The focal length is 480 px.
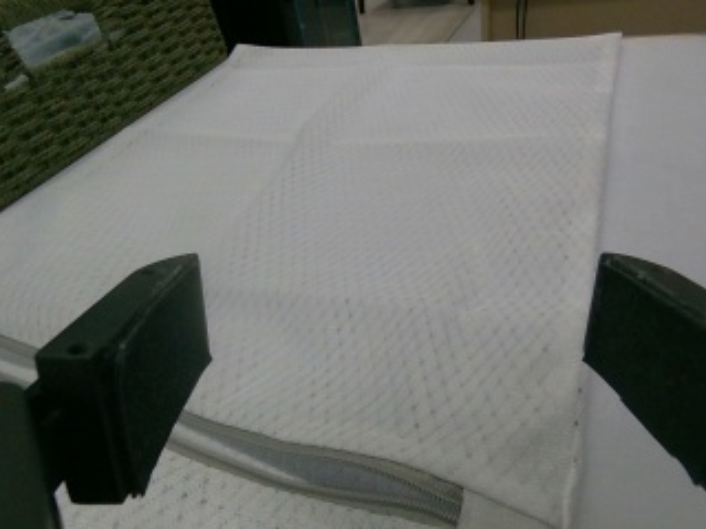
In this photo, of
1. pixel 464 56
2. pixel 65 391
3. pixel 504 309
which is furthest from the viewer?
pixel 464 56

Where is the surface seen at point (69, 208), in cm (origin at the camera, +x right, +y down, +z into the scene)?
(-20.0, -4.0, 34.3)

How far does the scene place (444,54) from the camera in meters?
0.43

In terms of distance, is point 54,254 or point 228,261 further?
point 54,254

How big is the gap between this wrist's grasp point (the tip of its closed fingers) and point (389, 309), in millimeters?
94

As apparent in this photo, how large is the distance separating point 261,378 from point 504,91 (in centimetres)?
27.4

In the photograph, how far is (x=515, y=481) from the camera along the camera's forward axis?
0.14 m

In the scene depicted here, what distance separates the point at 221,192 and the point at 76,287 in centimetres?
10.3

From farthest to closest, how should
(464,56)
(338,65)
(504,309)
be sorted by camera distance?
(338,65), (464,56), (504,309)

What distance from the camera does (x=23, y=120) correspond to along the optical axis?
36.5 cm

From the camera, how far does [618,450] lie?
0.463ft

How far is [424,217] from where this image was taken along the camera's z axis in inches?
9.89

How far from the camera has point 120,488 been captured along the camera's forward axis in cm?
7.2

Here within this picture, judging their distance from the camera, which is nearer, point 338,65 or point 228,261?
point 228,261

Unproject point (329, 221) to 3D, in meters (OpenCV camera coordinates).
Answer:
(-0.012, -0.024, 0.267)

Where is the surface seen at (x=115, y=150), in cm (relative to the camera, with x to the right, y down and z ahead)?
(-19.7, -9.5, 40.4)

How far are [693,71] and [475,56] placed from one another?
0.542 feet

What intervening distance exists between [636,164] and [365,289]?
162mm

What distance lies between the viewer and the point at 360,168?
0.998 feet

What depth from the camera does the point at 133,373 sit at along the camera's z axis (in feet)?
0.24

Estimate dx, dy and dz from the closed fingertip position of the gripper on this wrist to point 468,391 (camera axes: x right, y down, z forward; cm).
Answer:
(2.8, 3.6, 5.6)

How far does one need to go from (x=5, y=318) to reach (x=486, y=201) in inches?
10.35

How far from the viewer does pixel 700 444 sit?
69 mm

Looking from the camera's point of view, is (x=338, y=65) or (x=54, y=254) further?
(x=338, y=65)

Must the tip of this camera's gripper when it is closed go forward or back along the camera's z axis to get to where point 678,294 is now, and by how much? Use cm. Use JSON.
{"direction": "back", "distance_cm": 3.6}

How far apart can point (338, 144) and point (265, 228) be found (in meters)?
0.10

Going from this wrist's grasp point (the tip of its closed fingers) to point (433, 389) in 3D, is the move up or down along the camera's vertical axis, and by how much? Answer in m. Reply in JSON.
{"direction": "down", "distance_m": 0.036}
